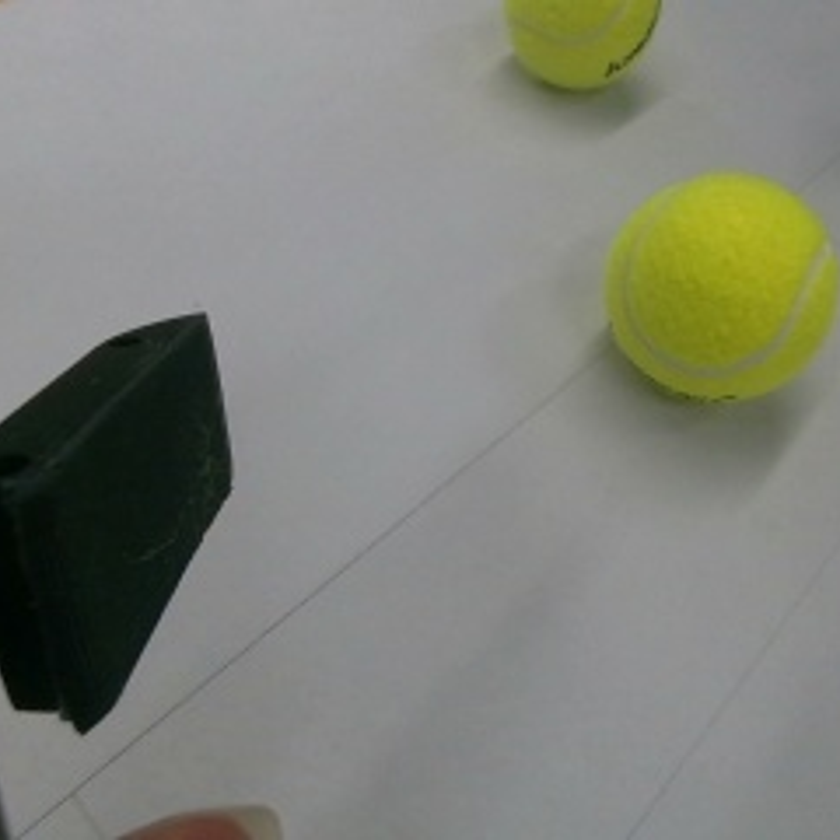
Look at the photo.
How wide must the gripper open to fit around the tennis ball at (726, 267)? 6.2 cm
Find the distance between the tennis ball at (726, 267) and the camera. 19.5 cm
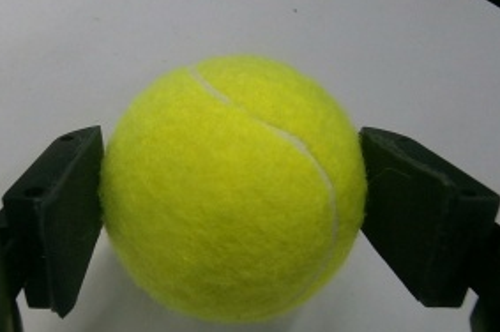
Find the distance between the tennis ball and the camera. 8.0 cm
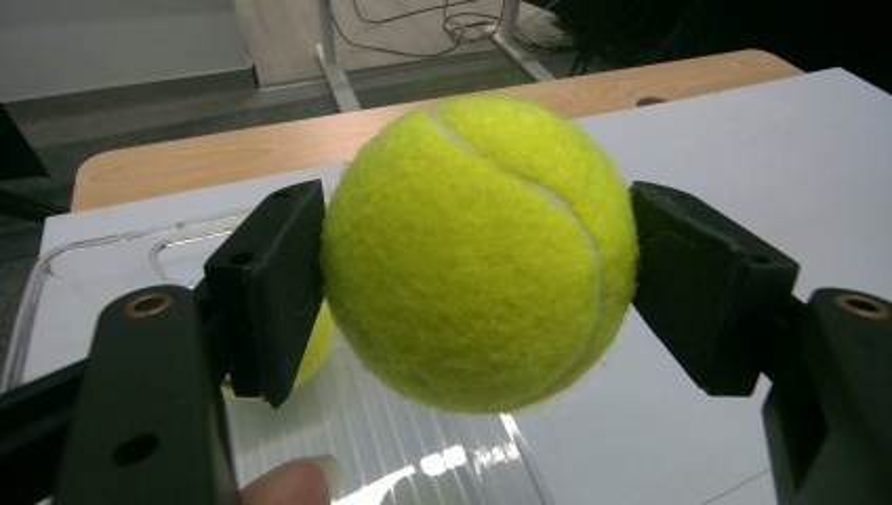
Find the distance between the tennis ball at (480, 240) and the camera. 8.1 cm
